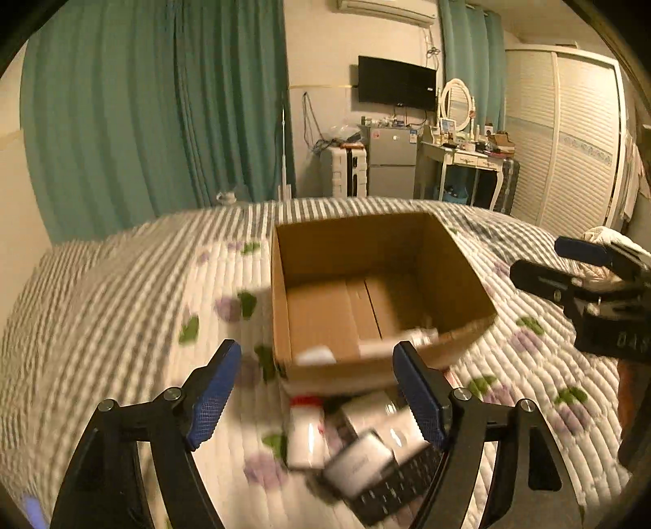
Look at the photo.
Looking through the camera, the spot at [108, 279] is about 28.1 cm away.
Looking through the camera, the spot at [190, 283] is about 34.2 cm away.
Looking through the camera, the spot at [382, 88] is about 157.0 cm away.
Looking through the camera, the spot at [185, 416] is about 6.5 cm away.
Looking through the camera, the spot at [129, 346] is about 21.8 cm away.
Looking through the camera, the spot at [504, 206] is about 187.4 cm away.
